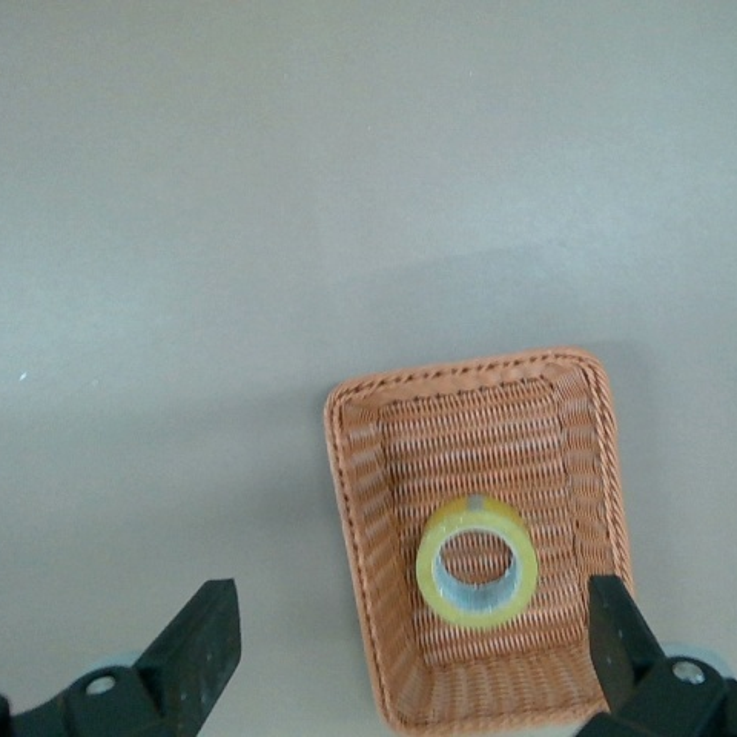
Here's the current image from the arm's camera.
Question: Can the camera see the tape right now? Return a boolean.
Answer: true

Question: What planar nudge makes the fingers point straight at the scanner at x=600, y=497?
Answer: can't see any scanner

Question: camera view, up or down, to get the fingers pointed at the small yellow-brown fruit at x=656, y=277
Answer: can't see any small yellow-brown fruit

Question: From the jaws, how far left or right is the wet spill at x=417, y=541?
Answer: wet spill not found

